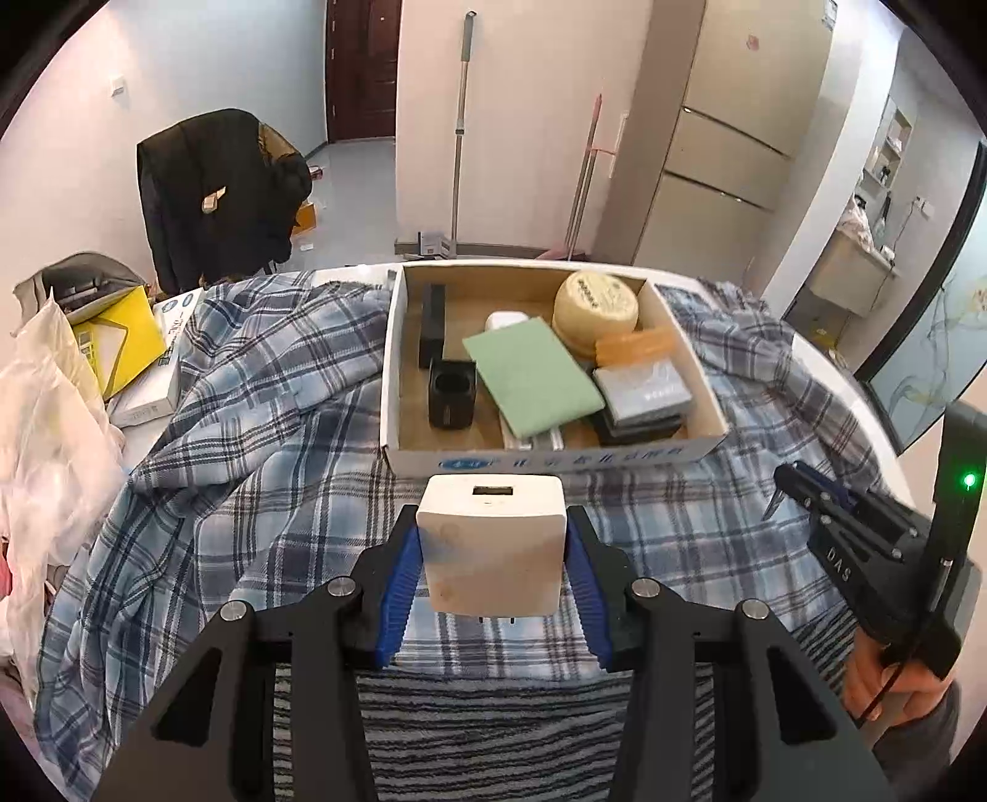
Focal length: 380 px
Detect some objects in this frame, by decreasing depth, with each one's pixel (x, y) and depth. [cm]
- cardboard box: [306, 219], 175.9 cm
- cardboard box: [475, 289], 33.1 cm
- round beige container: [589, 306], 28.7 cm
- green cloth: [535, 382], 26.4 cm
- black square holder: [452, 389], 24.9 cm

